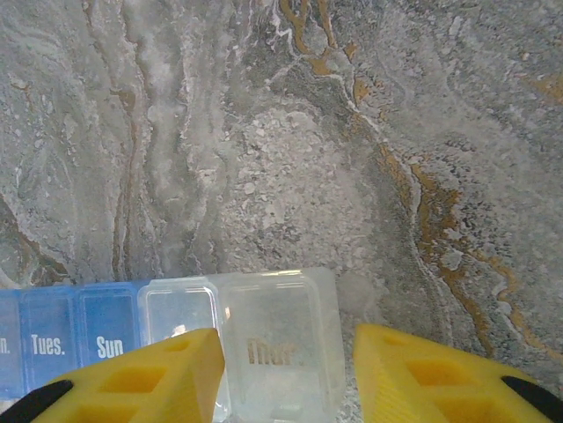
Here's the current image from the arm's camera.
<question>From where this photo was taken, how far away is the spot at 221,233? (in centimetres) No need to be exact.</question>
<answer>12 cm</answer>
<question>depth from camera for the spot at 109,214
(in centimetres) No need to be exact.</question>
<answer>14 cm</answer>
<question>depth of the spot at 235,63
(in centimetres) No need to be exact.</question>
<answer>12 cm</answer>
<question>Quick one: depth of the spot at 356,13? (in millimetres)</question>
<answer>103 mm</answer>
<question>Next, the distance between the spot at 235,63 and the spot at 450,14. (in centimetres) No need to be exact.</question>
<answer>7 cm</answer>
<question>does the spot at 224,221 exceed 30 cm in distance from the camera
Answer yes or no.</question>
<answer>no</answer>
